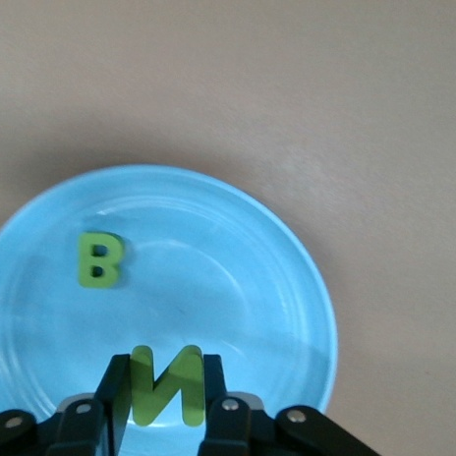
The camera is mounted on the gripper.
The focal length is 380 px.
Jaw opening for the small green letter at (100,248)?
22 mm
What's the camera's distance to the small green letter at (100,248)?
A. 65 mm
B. 116 mm
C. 208 mm
D. 36 mm
C
